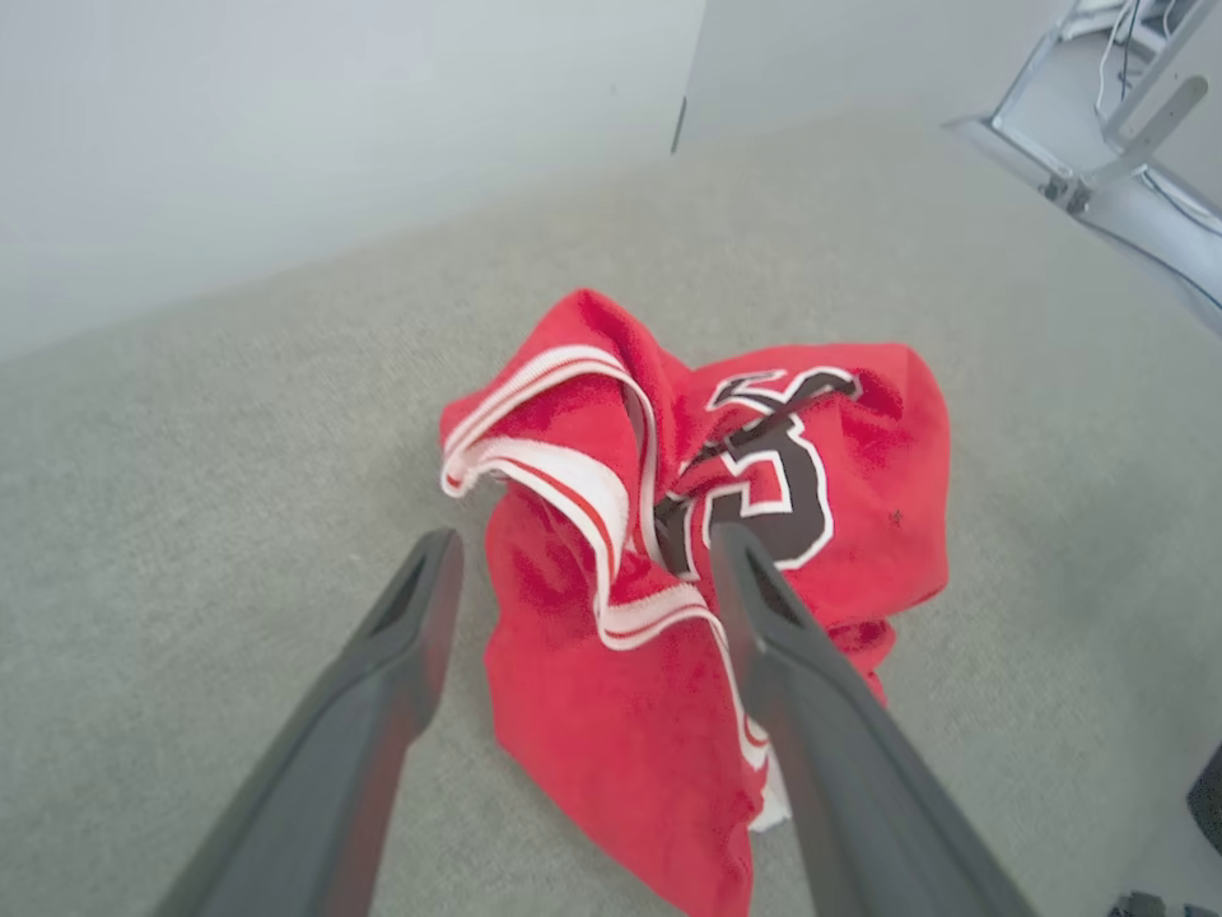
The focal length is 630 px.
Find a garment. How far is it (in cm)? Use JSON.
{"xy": [782, 441], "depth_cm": 19.3}
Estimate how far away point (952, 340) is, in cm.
41.2
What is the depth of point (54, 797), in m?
0.201
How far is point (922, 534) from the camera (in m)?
0.206
